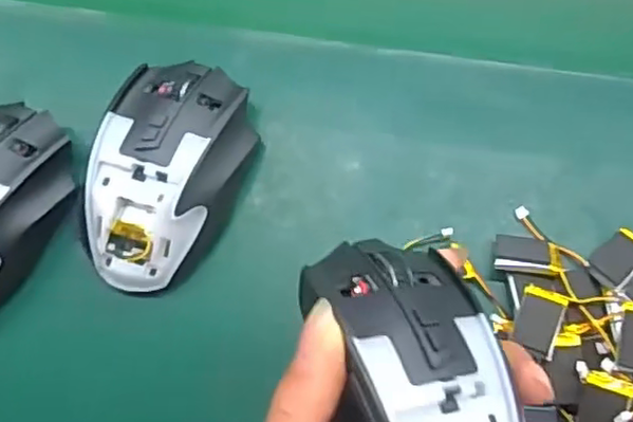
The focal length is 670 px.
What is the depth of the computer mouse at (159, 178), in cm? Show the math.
Edge pixels: (209, 66), (114, 290)
Actual span: about 12.0 cm
Span in pixels = sqrt((209 - 114)^2 + (290 - 66)^2) = 243 px
Depth = focal length * actual span / span in pixels = 670 * 12.0 / 243 = 33.1 cm
